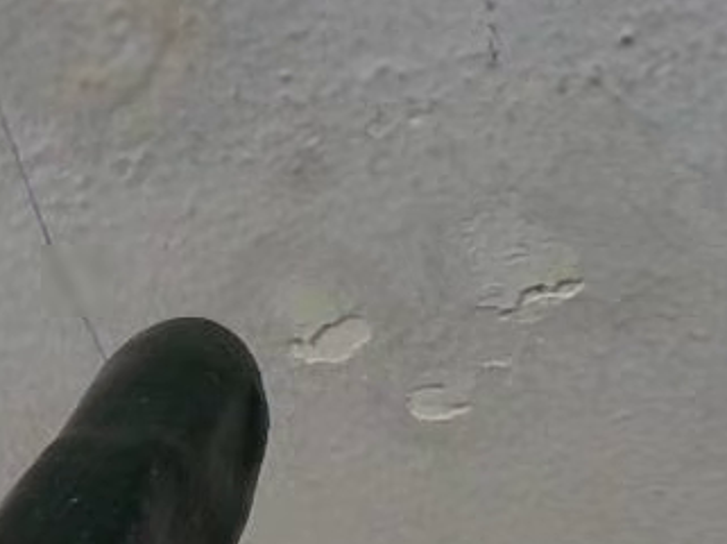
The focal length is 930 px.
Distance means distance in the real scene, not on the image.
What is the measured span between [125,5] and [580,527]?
0.143m

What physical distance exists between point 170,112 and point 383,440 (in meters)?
0.080

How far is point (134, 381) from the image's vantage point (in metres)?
0.088

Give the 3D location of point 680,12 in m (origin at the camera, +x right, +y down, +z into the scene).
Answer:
(0.051, -0.042, 0.148)

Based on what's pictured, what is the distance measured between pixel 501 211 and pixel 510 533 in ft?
0.273

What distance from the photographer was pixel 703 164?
161mm

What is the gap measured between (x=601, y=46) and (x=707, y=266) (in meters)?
0.049

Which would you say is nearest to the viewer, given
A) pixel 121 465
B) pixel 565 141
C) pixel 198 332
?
pixel 121 465

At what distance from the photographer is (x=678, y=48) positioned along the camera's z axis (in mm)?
151

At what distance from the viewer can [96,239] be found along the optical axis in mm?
172

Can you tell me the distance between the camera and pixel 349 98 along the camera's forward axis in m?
0.158

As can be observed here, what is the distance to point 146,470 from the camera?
0.240 feet

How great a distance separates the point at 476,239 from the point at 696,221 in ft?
0.135

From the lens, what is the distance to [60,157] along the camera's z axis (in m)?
0.164

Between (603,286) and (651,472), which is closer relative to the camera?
(603,286)

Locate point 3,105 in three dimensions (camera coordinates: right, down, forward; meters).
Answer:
(-0.058, -0.026, 0.160)

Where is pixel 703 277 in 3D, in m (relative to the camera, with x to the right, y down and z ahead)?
(0.066, 0.001, 0.172)

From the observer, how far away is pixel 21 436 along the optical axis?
7.65 inches

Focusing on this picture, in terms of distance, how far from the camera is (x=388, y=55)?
0.154 metres

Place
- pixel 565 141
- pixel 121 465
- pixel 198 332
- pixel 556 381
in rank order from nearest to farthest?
pixel 121 465, pixel 198 332, pixel 565 141, pixel 556 381

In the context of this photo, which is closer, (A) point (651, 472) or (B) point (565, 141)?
(B) point (565, 141)

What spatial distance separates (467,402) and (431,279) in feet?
0.101

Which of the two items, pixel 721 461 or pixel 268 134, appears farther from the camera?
pixel 721 461
